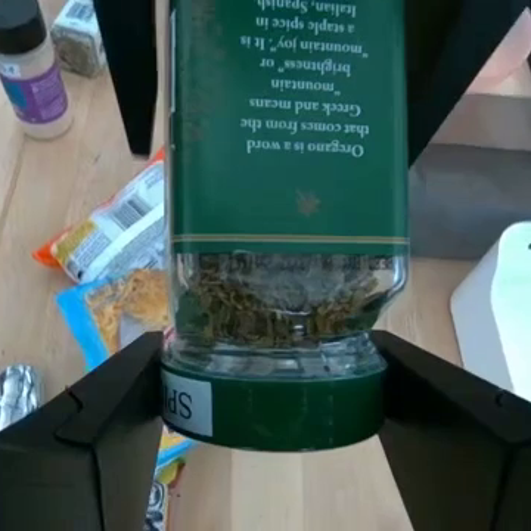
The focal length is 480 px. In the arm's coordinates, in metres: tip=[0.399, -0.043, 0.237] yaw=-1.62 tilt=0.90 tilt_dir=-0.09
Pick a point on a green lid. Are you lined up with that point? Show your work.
Green lid: pixel (258, 410)
Spot straight below the gripper: (263, 350)
Offset right in the picture ≈ -0.005 m
Offset up in the picture ≈ -0.020 m
Picture right, in the arm's axes = (cos(yaw), sin(yaw)) = (cos(-1.62), sin(-1.62)) = (-0.049, -0.999)
Picture up, in the arm's axes = (-sin(yaw), cos(yaw)) = (0.999, -0.049)
Move = offset right × picture right + offset up × picture up = -0.005 × (-0.049, -0.999) + (-0.020) × (0.999, -0.049) = (-0.020, 0.006) m
New position = tip + move = (0.399, -0.043) + (-0.020, 0.006) = (0.379, -0.037) m
Length of the move = √((-0.020)² + 0.006²) = 0.021 m
Lined up (within 0.02 m)? 0.021 ≥ 0.02, so no
